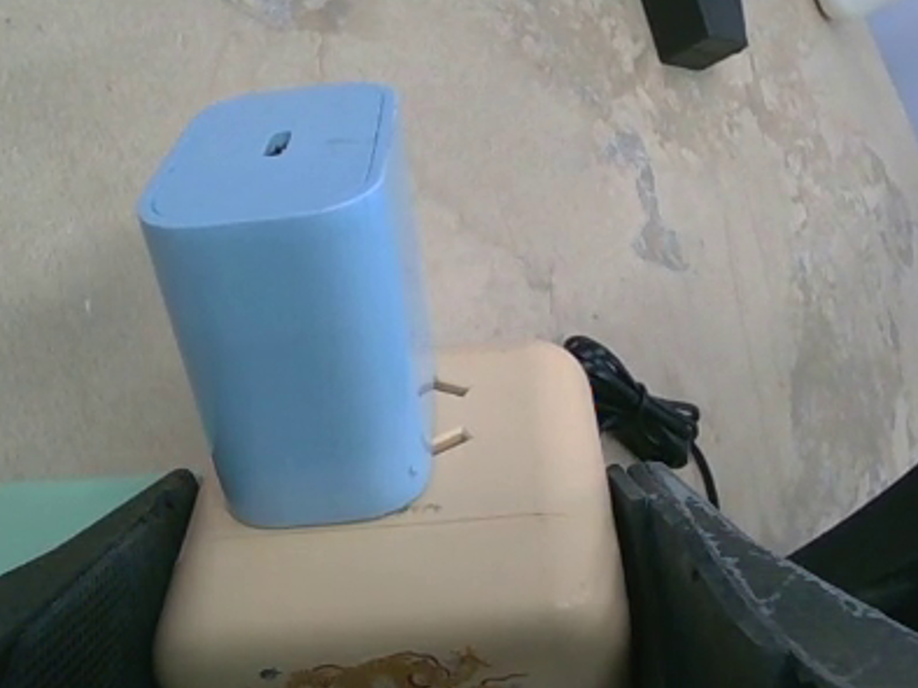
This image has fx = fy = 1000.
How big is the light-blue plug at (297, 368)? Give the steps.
True size ~ 5.5 cm
Opposite edges: (260, 93), (318, 523)
Size in pixels = sqrt((318 - 260)**2 + (523 - 93)**2) = 434 px
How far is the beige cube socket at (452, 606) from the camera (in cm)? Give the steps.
True size ~ 5.3 cm
Opposite edges: (165, 614), (626, 602)
Size in pixels = sqrt((626 - 165)**2 + (614 - 602)**2) = 461 px
Depth = focal length * true size / size in pixels = 1000 * 5.3 / 461 = 11.5 cm
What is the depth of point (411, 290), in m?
0.118
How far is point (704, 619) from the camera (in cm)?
10.1
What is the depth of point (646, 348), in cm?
34.7
